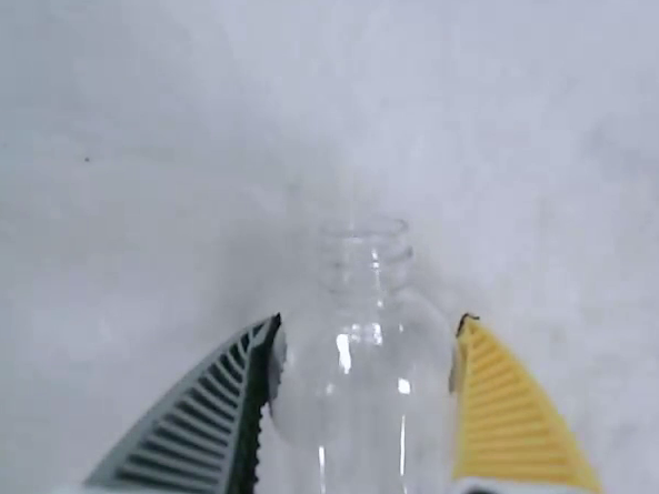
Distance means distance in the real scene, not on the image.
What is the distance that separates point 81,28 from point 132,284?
65 millimetres

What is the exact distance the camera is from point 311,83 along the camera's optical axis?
12.6 centimetres

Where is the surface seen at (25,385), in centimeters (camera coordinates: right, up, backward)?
(-8.4, -3.8, -13.9)

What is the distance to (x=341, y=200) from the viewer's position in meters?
0.128

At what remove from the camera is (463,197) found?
0.128 m

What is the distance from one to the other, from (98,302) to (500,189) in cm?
11.0

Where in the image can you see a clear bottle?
(370,354)

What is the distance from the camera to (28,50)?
0.126 meters

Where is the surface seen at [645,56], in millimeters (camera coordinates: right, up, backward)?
(77, 47, -123)

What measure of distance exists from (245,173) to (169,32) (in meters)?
0.038

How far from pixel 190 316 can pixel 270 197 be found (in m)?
0.039

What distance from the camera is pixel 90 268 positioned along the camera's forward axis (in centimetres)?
13.5

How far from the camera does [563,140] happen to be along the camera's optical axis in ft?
0.412

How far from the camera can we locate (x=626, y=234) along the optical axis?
12.9 cm

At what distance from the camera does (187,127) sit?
127mm
